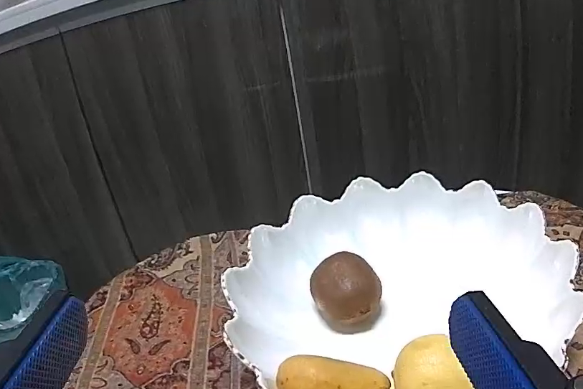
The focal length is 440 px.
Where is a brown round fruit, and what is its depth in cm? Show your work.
Pixel: (343, 284)
Edge pixels: (319, 310), (375, 272)
Apparent size = √((375 − 319)² + (310 − 272)²) = 68 px
Actual size ≈ 5.4 cm
Distance = focal length × actual size / apparent size = 440 × 5.4 / 68 = 34.9 cm
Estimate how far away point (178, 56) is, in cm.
73.9
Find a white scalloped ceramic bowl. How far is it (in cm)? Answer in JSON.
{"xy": [434, 242], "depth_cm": 40.1}
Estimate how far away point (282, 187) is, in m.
0.850
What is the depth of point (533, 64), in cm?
67.7
